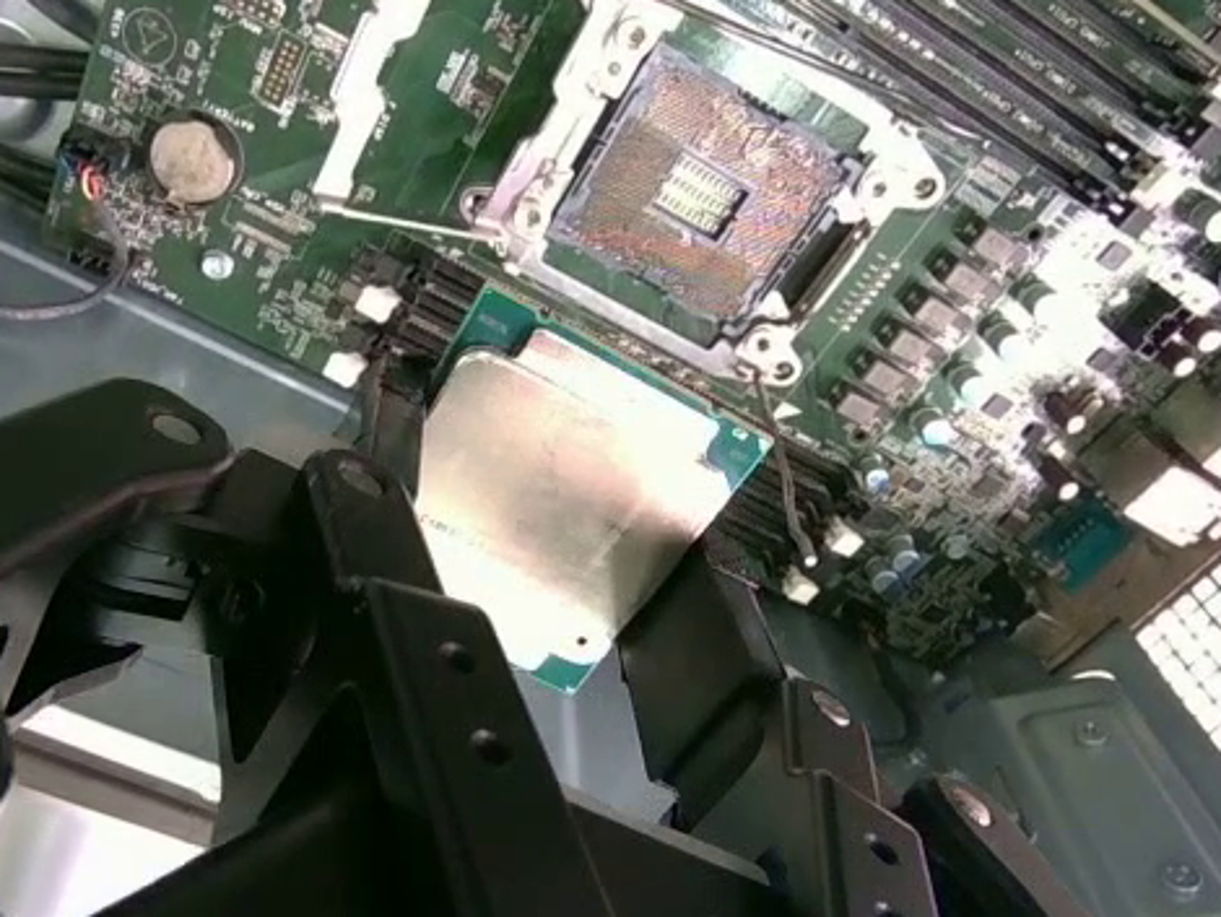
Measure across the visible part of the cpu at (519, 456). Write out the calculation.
Real span ≈ 4.3 cm
Edges: (439, 392), (666, 574)
Apparent span = sqrt((666 - 439)^2 + (574 - 392)^2) = 291 px
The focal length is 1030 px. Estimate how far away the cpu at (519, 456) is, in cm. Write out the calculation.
Distance from the camera = focal length * real span / apparent span = 1030 * 4.3 / 291 = 15.2 cm
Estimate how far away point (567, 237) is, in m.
0.256
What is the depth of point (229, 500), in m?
0.112
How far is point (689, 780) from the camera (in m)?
0.129
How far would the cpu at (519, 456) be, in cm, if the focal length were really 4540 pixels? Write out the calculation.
Distance from the camera = focal length * real span / apparent span = 4540 * 4.3 / 291 = 67.1 cm
